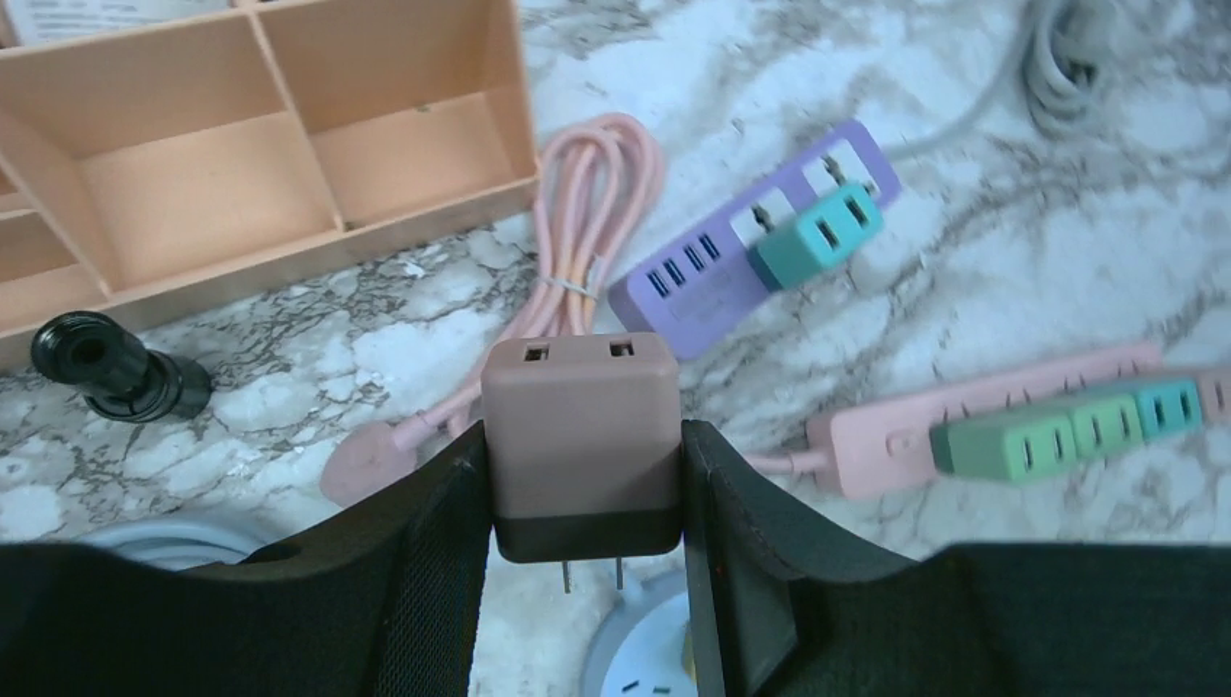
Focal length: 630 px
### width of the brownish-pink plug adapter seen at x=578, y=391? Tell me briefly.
roughly 1.5 inches

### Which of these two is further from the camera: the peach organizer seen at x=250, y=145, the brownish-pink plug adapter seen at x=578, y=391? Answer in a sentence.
The peach organizer is the farther one.

